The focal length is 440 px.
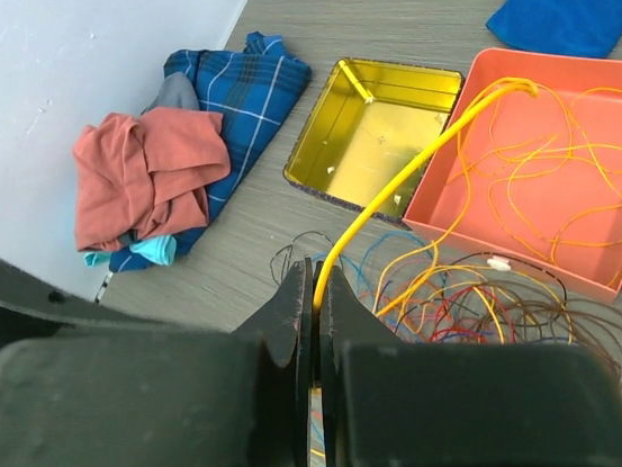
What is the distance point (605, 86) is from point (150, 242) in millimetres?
562

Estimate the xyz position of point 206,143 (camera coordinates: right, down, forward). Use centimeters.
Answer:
(-13.7, -11.8, 58.1)

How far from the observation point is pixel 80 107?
0.670 metres

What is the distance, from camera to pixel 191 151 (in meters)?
0.574

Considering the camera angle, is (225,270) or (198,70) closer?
(225,270)

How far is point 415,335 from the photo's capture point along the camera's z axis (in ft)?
1.449

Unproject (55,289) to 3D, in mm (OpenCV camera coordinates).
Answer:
(-117, 26, 206)

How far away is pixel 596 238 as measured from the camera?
0.384m

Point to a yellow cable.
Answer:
(403, 178)

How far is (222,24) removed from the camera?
2.622ft

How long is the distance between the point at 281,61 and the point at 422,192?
292 millimetres

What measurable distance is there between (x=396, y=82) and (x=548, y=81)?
0.169 metres

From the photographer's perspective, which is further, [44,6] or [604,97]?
[44,6]

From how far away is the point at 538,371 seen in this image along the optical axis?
0.106ft

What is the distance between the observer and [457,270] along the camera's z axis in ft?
1.441

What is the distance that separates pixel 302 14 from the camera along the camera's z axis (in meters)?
0.671

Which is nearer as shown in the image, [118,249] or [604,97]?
[604,97]

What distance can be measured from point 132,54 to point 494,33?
0.542 meters
